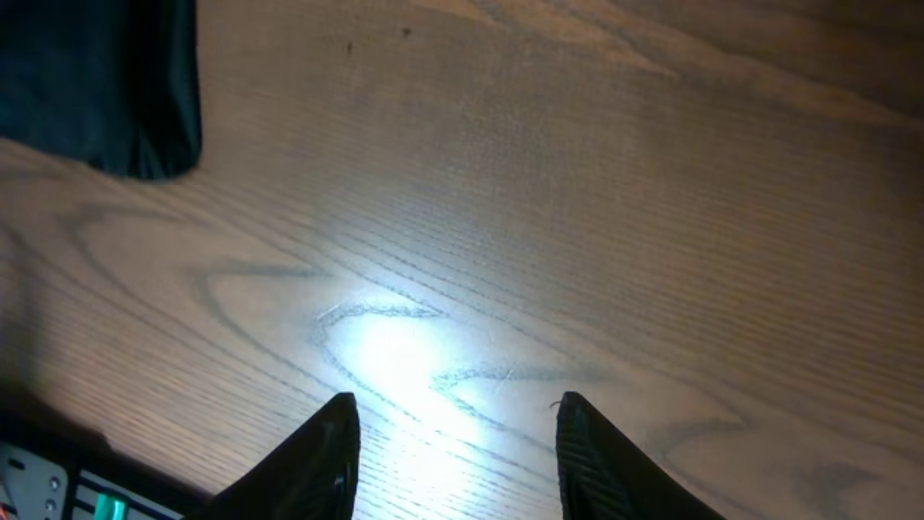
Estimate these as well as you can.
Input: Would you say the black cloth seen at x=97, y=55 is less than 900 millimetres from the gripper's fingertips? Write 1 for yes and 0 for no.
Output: 1
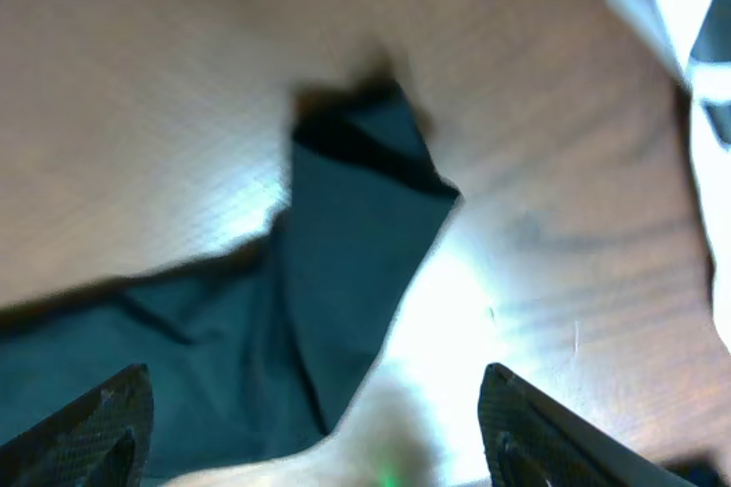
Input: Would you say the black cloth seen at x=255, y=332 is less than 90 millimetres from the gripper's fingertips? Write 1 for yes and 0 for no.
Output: 0
